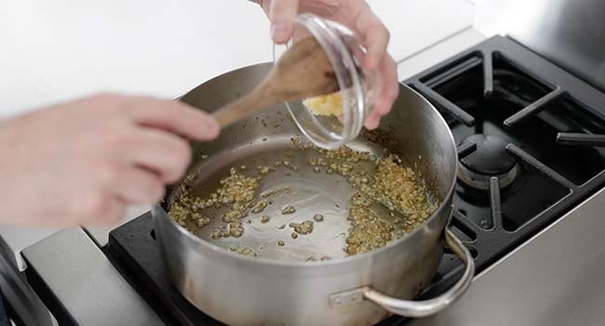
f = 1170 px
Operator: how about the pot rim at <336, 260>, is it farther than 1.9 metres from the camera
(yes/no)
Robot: no
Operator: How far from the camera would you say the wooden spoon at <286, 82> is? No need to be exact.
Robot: 113 centimetres
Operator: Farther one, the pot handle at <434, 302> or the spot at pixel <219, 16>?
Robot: the spot at pixel <219, 16>
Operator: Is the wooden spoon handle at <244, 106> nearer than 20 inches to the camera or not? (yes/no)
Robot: no
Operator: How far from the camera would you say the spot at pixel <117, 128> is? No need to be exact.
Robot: 95 centimetres
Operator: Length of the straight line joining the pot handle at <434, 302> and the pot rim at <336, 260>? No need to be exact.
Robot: 10 centimetres
